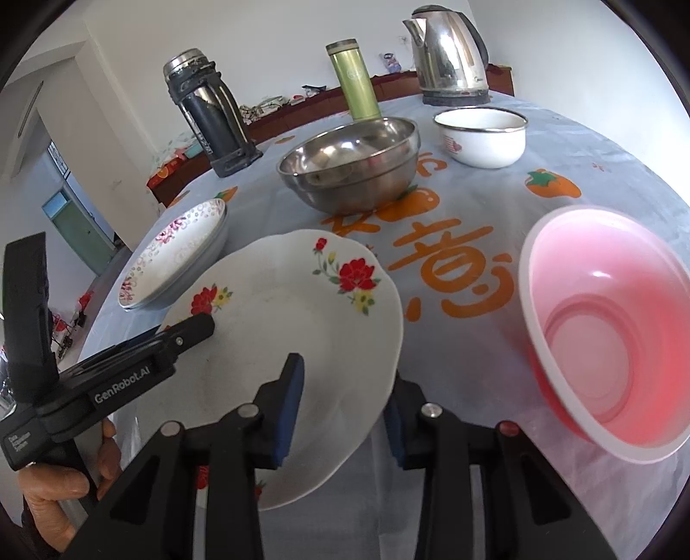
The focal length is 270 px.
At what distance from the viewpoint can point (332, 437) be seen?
9.7 centimetres

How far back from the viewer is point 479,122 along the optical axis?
231 mm

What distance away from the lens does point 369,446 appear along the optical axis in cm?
10.4

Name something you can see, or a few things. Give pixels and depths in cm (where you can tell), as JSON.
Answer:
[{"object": "pink plastic bowl", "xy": [613, 328]}, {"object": "white enamel bowl", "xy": [481, 136], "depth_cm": 17.7}]

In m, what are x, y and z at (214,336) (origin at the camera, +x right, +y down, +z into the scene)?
(-0.090, 0.030, 0.179)

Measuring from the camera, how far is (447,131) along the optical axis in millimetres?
200

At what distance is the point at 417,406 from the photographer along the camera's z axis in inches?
3.15

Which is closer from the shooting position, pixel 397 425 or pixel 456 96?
pixel 397 425

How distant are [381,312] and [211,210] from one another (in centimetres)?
28.3

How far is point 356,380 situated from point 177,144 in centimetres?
292.3

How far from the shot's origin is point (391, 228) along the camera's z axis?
19.5 centimetres

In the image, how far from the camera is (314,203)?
0.207 meters

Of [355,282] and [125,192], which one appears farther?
[125,192]

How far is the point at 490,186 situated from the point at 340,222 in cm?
14.1

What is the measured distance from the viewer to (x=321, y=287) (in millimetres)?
160

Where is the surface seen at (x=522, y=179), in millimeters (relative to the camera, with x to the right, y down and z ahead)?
(172, -107, 184)

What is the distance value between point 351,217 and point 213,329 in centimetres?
14.7
